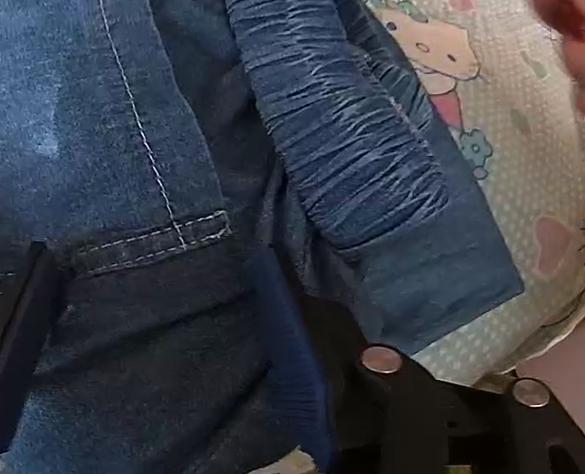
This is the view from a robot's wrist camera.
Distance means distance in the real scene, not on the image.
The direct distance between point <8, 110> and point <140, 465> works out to 9 centimetres.
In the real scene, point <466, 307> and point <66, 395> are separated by 13 centimetres, point to point.
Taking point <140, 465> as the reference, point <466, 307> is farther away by 8 centimetres.
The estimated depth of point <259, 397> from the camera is 11 centimetres.
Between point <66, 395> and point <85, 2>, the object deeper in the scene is point <85, 2>.
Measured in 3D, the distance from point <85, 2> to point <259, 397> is 11 centimetres.
